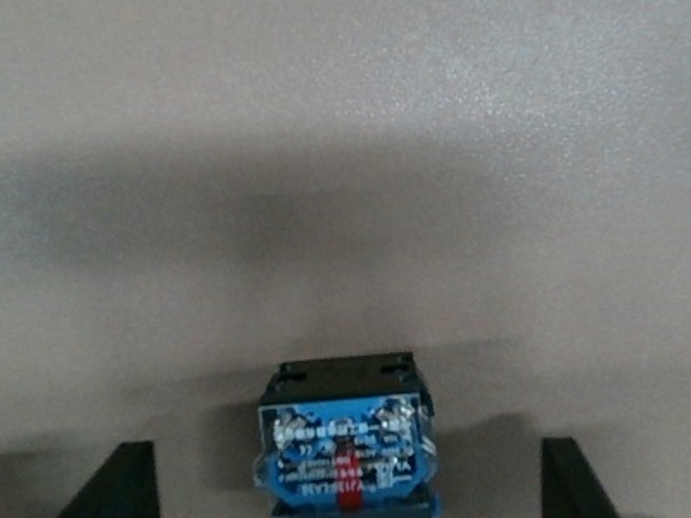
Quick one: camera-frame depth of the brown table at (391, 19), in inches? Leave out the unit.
6.0
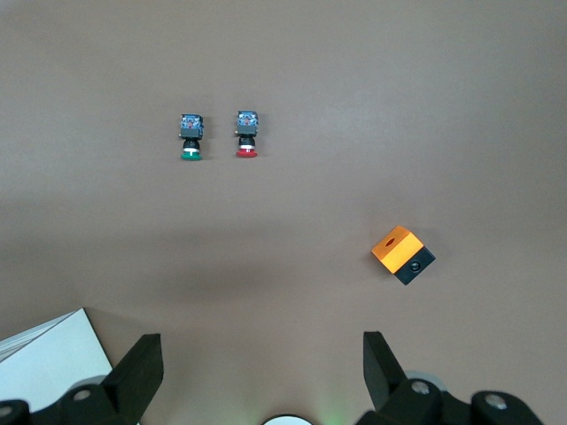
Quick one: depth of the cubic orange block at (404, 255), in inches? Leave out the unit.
23.0
